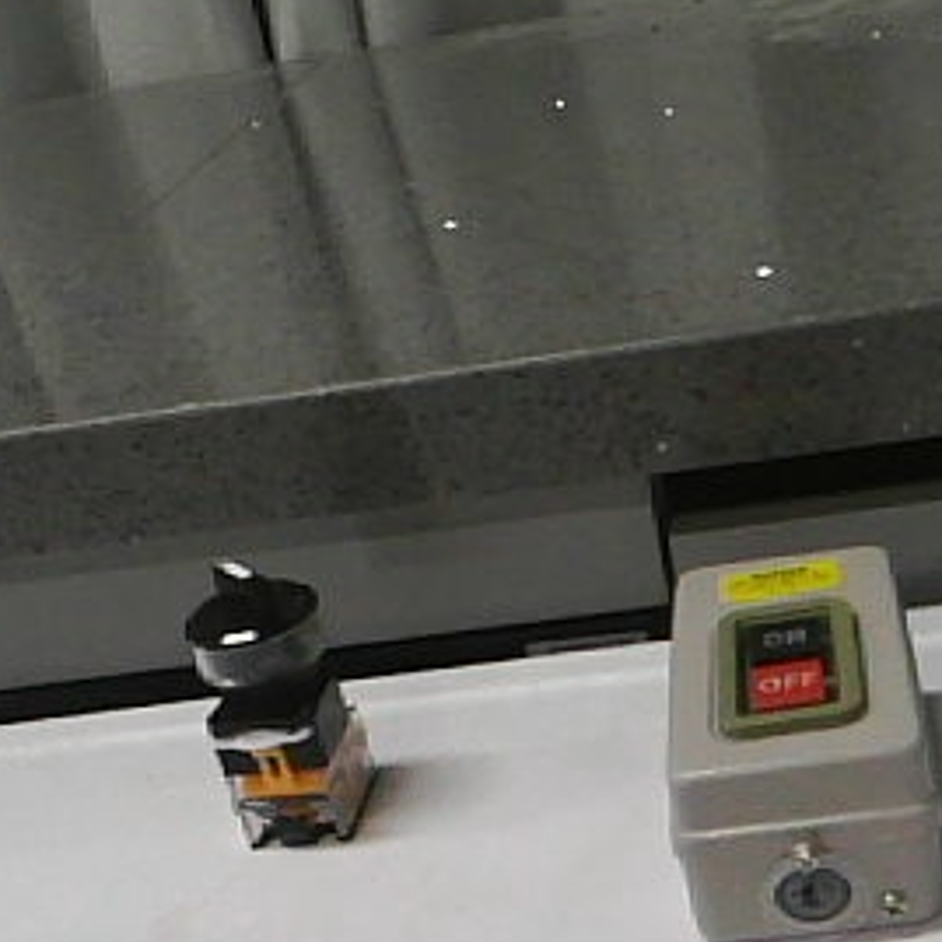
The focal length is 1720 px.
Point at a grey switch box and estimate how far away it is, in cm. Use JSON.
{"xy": [807, 803], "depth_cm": 36.9}
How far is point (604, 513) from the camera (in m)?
0.512
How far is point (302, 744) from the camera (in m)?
0.443
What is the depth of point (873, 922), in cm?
38.5
